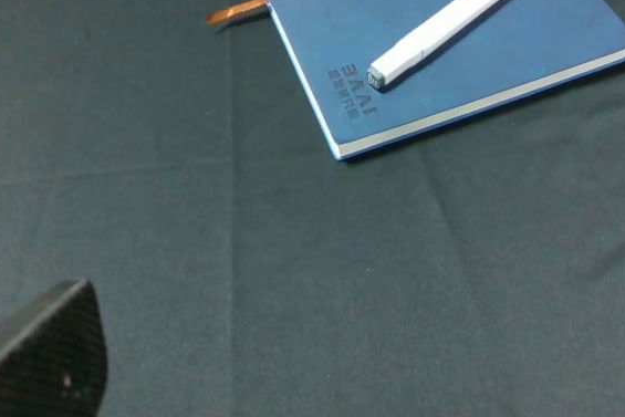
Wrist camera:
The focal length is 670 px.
Within 3.3 centimeters, is the end effector aimed at the white pen seen at (x=450, y=20)? Reply YES or NO.
NO.

From the tips of the fingers, how far forward along the approach axis is the white pen seen at (x=450, y=20)? Measure in centimetres. No need to be exact.
32 centimeters.

Left/right offset of the blue notebook seen at (x=569, y=12) with respect to the end effector? Measure in centimetres. No need to be exact.
Right 14 centimeters.

How far does the TCP still need to travel forward to reach the level of the blue notebook seen at (x=569, y=12)? Measure in centimetres. No need to be exact.
34 centimeters.

